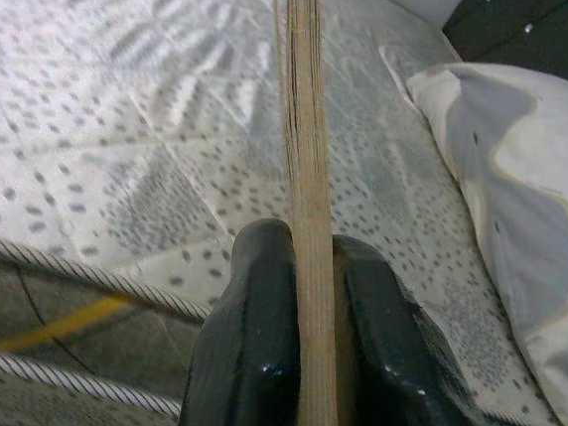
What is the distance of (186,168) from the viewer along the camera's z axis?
0.316m

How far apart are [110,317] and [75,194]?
82 millimetres

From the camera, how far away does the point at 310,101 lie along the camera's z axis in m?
0.086

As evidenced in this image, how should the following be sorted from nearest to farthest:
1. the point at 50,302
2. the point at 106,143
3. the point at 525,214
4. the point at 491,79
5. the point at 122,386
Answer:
the point at 50,302 < the point at 122,386 < the point at 106,143 < the point at 525,214 < the point at 491,79

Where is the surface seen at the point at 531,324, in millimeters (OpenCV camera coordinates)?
(213, 96, 347)

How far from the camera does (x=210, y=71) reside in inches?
17.32

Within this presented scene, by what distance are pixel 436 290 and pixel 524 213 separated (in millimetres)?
126

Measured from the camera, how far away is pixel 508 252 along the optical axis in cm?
39.7

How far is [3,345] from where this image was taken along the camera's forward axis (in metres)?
0.228

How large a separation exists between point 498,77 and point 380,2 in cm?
76.3

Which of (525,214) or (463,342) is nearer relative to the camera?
(463,342)

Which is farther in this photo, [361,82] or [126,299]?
[361,82]

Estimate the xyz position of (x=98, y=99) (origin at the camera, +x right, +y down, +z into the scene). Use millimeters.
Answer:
(-147, -90, 323)

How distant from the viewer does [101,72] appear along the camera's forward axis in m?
0.348

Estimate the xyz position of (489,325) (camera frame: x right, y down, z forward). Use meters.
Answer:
(0.190, 0.104, 0.375)

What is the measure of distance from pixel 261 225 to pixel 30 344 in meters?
0.215

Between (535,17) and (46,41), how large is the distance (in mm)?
1021

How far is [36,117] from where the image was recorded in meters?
0.280

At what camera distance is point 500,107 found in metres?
0.523

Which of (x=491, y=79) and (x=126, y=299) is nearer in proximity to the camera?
(x=126, y=299)

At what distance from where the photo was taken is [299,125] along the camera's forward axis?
0.084m

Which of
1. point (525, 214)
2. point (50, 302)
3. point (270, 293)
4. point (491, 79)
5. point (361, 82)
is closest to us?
point (270, 293)

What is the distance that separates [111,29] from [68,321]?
1.010 ft
